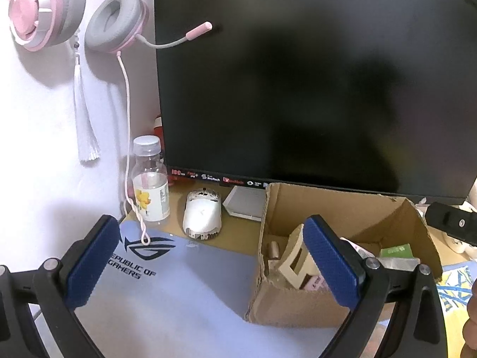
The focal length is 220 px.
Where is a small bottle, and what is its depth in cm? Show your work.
Pixel: (148, 173)
Edge pixels: (133, 183), (167, 179)
Apparent size = √((167 − 133)² + (183 − 179)²) = 34 px
Physical size ≈ 5.2 cm
Distance from the camera = focal length × physical size ÷ apparent size = 220 × 5.2 ÷ 34 = 33.6 cm
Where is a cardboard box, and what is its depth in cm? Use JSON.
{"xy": [376, 223], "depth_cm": 25.6}
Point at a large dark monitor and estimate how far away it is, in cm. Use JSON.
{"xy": [347, 61], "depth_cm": 18.8}
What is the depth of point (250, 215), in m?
0.356
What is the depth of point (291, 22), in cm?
18.4
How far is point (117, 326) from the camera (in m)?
0.179
